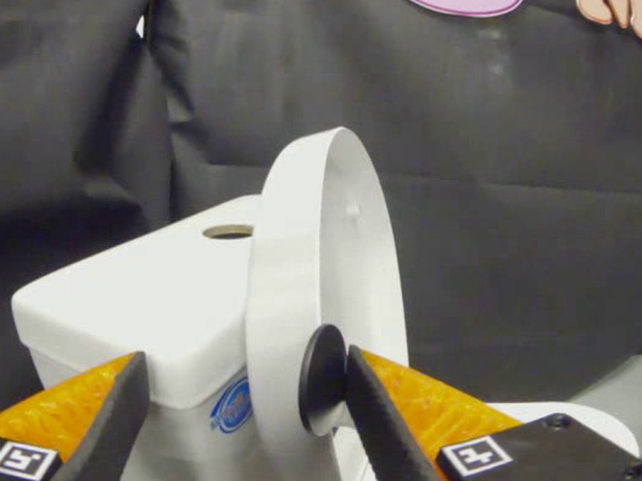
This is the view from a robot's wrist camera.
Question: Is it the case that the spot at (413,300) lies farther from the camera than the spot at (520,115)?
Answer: yes

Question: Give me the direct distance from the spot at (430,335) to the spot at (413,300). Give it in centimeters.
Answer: 9.9

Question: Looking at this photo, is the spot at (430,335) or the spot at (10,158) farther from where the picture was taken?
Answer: spot at (430,335)

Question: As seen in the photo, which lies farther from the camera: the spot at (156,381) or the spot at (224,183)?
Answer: spot at (224,183)

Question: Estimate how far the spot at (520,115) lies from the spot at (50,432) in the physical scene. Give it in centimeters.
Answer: 70.9

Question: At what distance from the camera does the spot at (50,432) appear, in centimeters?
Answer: 7.8

